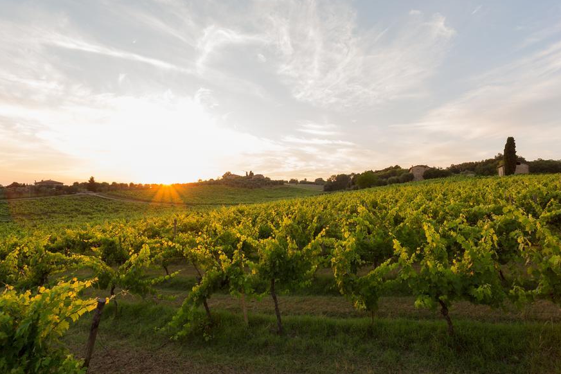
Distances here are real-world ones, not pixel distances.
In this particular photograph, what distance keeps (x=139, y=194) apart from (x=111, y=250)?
62978 millimetres

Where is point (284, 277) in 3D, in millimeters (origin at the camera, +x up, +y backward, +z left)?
(-2689, -9273, -141)

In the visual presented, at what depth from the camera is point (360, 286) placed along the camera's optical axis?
8411mm

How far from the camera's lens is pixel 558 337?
23.4 ft

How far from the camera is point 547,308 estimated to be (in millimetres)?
9034

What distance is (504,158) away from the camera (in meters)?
49.5

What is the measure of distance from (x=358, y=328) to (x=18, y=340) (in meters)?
7.37

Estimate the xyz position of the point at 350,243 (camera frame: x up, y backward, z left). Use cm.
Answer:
(-162, -889, -201)

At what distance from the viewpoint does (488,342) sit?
7311 mm

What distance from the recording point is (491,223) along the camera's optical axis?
8.69 meters

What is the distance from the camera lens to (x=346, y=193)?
45582mm

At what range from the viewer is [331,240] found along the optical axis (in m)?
9.76

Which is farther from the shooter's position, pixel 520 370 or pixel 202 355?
pixel 202 355

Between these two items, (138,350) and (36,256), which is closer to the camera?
(138,350)

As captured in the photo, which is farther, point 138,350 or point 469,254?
point 138,350

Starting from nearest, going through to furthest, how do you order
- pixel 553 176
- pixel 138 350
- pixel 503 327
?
1. pixel 503 327
2. pixel 138 350
3. pixel 553 176

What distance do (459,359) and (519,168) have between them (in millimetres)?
57188

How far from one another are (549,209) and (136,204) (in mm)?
61872

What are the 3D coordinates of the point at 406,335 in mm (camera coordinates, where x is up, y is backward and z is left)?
(-3828, -8073, -3253)

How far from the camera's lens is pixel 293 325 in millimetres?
9295

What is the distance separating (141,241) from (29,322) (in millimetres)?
11121

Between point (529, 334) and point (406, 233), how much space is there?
403cm

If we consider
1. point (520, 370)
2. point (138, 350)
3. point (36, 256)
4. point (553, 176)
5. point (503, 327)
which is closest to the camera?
point (520, 370)
